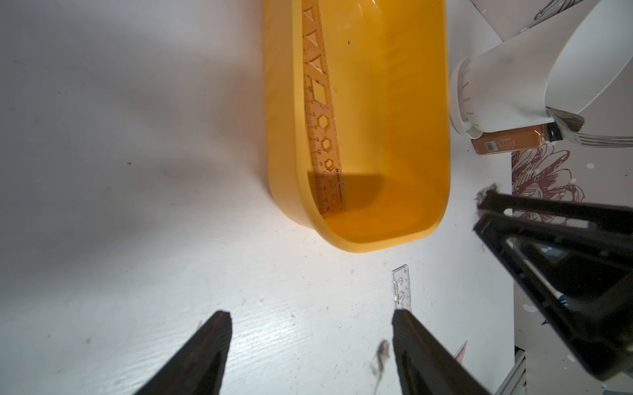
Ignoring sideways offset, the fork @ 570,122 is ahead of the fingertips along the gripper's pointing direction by 196 millimetres.
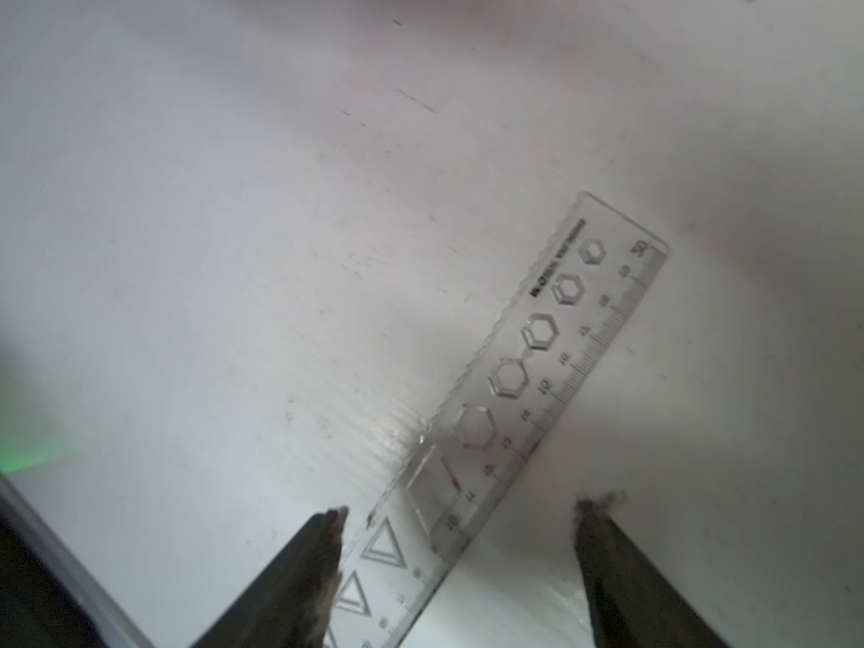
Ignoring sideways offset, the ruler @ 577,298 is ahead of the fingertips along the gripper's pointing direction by 41 millimetres.
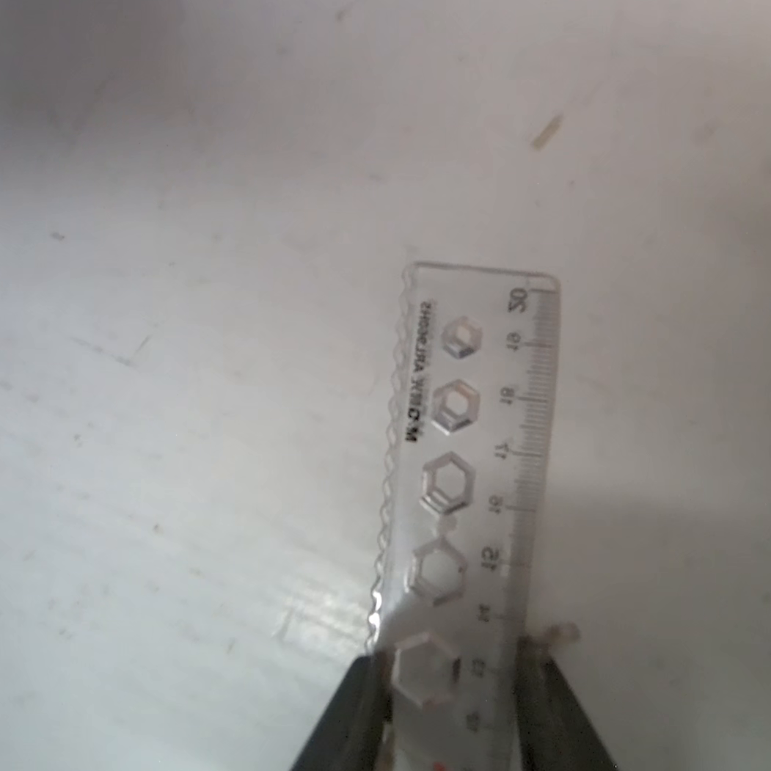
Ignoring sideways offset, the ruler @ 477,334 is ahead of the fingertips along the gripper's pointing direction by 22 millimetres.
